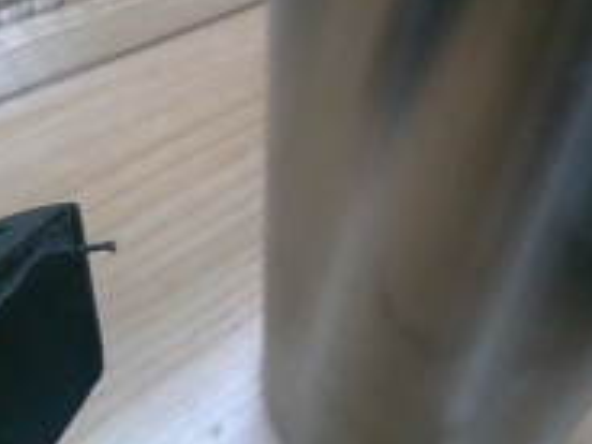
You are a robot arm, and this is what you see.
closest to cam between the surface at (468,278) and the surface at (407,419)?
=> The surface at (468,278)
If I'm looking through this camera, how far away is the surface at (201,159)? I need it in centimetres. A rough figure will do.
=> About 25 cm
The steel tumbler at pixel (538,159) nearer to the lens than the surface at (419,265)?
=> Yes
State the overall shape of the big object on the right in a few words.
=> Roughly cylindrical
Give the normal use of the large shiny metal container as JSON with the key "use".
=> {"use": "holding drinks or other liquids"}
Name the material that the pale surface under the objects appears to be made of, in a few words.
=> Light wood
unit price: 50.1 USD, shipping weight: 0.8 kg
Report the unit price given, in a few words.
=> 50.1 USD
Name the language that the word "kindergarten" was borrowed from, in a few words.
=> German
